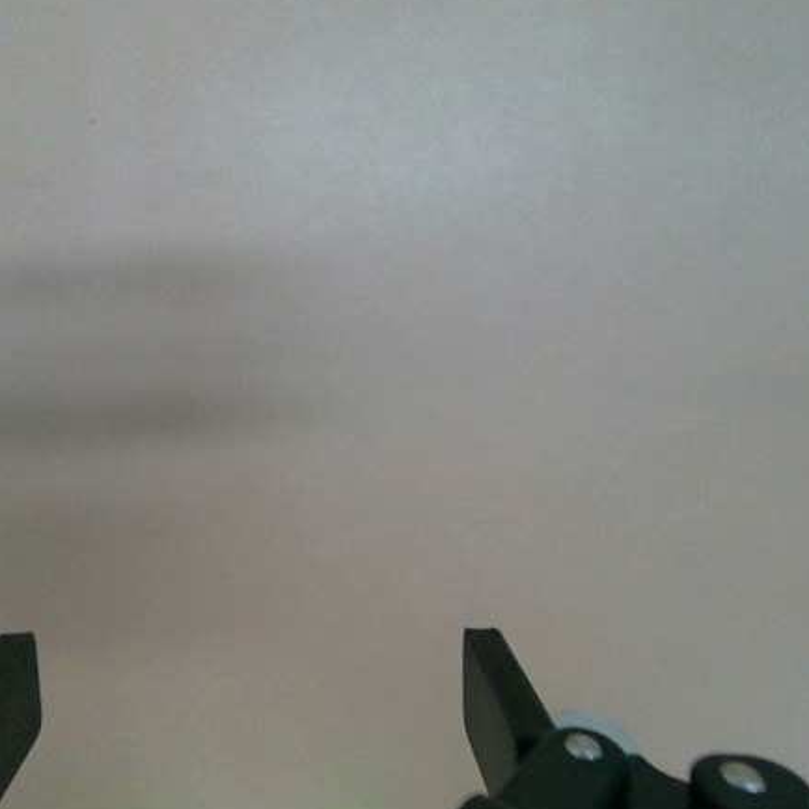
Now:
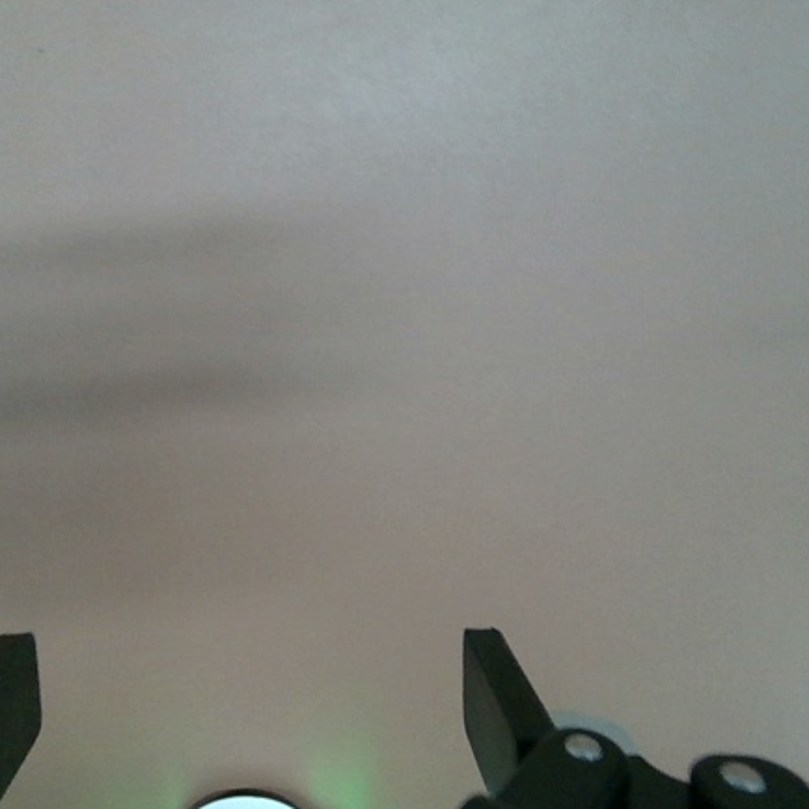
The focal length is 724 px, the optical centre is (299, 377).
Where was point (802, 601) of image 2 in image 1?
[805, 693]
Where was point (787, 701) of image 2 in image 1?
hidden
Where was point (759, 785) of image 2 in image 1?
on the gripper
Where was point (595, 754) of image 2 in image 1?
on the gripper
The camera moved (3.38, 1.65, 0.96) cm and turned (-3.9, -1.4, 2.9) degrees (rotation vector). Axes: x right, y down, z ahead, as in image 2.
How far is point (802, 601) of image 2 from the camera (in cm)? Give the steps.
Same point in image 1: (805, 693)
Lens distortion: small
With the camera's turn undone = (805, 693) rotated by (3.9, 1.4, -2.9) degrees = (832, 615)
Parallax in x = 832 - 802 = 30 px
Pixels from centre = 832 - 299 = 533 px
Depth = (focal length * move right - pixels from centre * move ahead) / parallax = (724 * 3.38 - 533 * 0.96) / 30 = (2447.12 - 511.68) / 30 = 1935.44 / 30 = 64.5 cm
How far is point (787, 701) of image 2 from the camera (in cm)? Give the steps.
Same point in image 1: hidden, so can't triangulate
Depth by eye: about 68.1 cm
